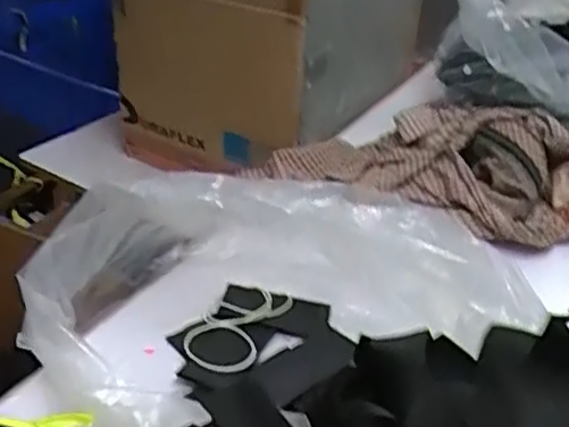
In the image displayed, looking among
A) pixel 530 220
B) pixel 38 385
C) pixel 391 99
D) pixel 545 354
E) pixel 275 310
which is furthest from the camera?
pixel 391 99

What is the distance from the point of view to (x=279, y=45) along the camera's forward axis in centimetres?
111.0

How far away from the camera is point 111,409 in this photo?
49.1 cm

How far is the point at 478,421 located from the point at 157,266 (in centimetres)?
35.2

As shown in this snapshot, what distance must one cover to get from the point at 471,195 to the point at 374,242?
24.9 centimetres

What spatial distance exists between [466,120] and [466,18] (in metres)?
0.176

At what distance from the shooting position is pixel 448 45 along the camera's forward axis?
104.1 cm

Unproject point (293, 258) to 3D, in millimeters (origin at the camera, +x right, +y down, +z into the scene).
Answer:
(9, 44, 668)

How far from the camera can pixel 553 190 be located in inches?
31.15

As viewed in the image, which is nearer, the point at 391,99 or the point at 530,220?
the point at 530,220

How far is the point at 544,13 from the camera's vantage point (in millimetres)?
1123

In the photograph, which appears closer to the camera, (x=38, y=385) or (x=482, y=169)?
(x=38, y=385)

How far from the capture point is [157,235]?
2.116 ft

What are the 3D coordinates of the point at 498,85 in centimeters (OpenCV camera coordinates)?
(28.3, -17.0, 92.5)

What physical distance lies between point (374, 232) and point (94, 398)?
0.818 ft

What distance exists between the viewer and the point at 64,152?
3.397 ft

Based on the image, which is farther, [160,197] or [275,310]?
[275,310]

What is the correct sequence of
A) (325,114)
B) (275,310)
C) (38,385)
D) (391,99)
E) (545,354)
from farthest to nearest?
1. (391,99)
2. (325,114)
3. (275,310)
4. (38,385)
5. (545,354)

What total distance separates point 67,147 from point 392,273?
24.86 inches

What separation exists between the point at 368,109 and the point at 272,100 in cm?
24.2

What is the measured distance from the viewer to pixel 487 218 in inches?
29.89

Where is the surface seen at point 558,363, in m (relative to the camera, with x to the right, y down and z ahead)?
(0.185, 0.102, 0.473)

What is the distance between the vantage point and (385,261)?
1.922 feet
